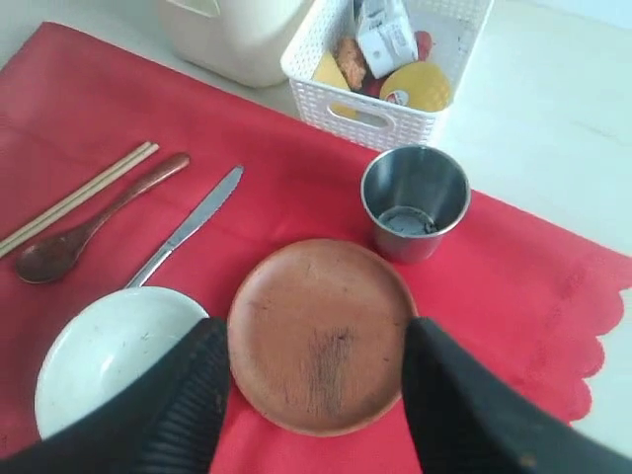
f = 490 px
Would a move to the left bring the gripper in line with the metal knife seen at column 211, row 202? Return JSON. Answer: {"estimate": true}
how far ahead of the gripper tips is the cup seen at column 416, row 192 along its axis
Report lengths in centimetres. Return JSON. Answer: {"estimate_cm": 29.2}
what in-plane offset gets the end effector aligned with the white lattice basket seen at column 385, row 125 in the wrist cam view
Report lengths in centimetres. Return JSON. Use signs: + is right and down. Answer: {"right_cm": 6.4, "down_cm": 0.0}
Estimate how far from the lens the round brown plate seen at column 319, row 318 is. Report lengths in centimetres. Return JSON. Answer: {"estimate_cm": 38.9}
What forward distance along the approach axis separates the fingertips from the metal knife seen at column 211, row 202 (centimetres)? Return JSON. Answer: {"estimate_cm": 33.0}
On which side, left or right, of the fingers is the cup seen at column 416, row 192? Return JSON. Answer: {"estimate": "right"}
